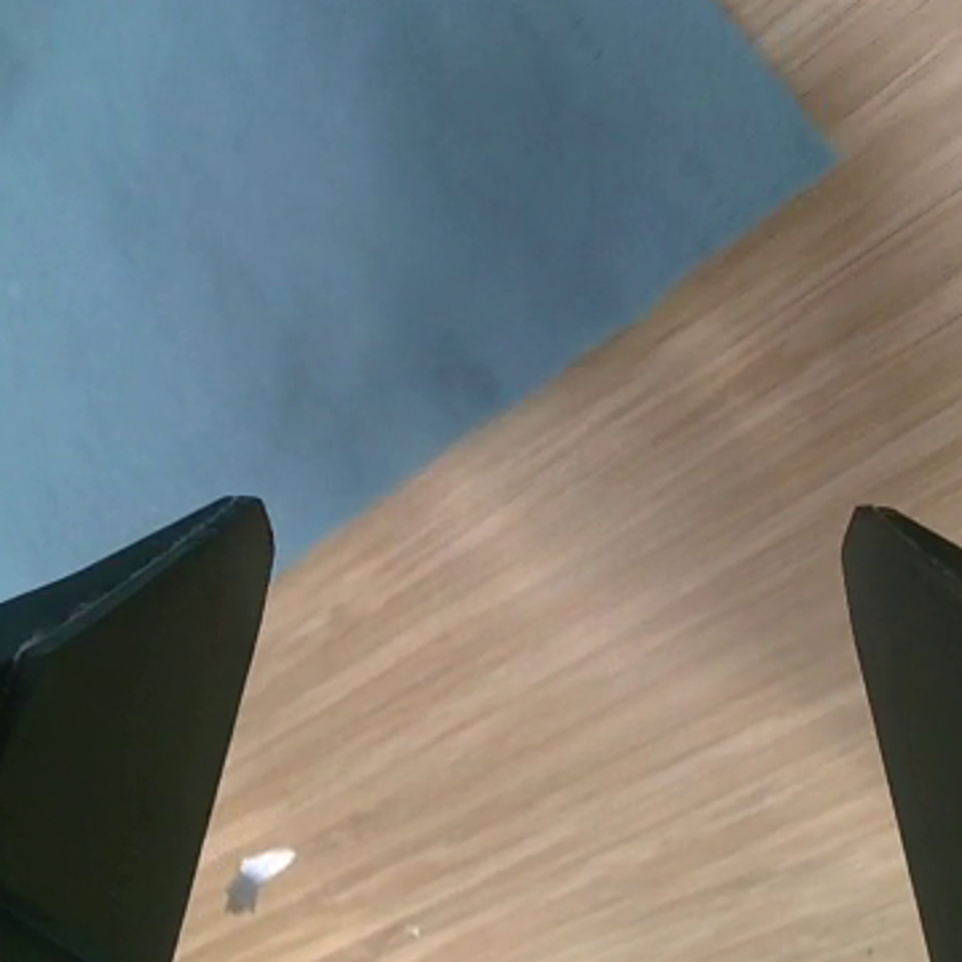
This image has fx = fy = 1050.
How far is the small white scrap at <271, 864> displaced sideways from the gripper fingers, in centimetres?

6.4 centimetres left

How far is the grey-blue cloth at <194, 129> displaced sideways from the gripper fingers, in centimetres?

6.0 centimetres left

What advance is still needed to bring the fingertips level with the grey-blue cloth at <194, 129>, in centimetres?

6.4 centimetres

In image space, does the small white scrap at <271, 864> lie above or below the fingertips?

below

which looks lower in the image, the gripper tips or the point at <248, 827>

the point at <248, 827>

